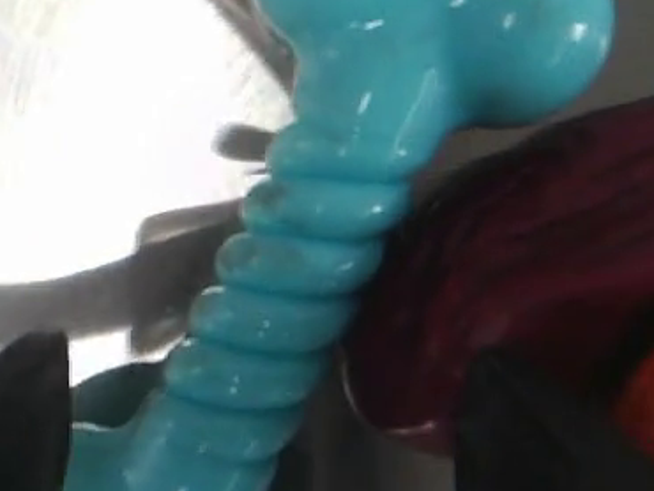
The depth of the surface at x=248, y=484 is 5 inches.
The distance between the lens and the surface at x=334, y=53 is 5 inches.
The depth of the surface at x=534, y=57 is 5 inches.
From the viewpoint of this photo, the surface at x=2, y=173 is 6 inches away.
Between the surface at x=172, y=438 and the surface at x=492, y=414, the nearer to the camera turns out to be the surface at x=492, y=414.
